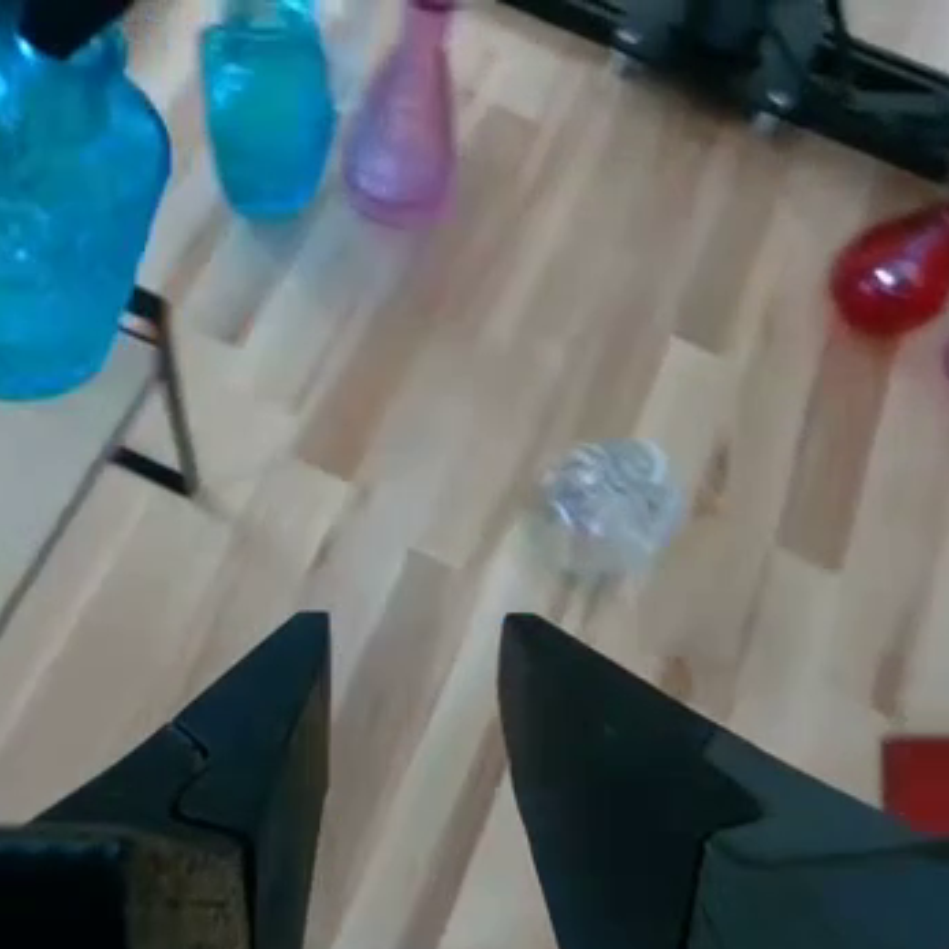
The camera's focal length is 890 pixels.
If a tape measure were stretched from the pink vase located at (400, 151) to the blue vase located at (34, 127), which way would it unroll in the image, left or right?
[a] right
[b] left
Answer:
b
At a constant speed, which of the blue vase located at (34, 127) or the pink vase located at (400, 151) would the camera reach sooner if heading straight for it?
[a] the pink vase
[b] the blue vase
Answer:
b
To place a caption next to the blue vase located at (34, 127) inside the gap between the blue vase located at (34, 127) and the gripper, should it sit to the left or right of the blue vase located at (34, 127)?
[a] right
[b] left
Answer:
a
